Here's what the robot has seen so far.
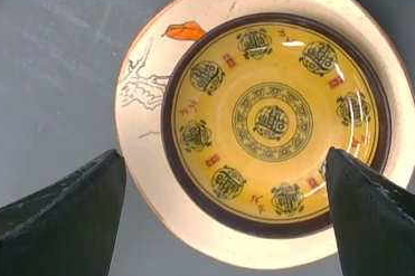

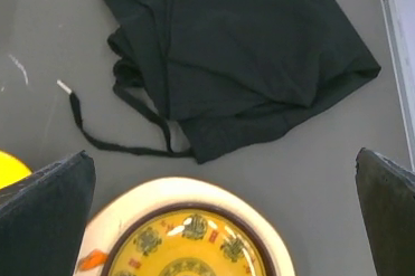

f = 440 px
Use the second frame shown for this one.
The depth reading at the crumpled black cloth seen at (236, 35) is forty-six centimetres.
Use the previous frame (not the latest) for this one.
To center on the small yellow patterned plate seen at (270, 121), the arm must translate right.
